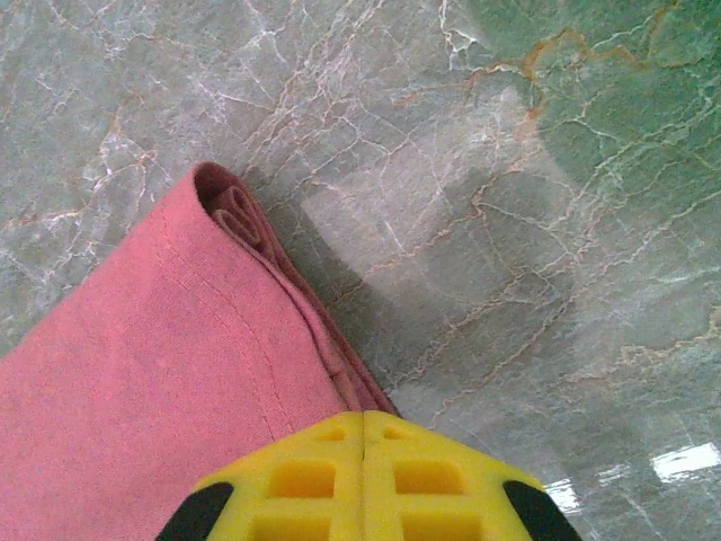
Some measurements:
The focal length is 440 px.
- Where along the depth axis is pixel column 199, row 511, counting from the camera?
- ~57 mm
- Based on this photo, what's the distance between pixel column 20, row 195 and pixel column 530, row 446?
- ~202 mm
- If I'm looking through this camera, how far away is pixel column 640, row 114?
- ~111 mm
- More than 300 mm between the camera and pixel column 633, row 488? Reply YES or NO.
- NO
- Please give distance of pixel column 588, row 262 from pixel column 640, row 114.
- ~39 mm
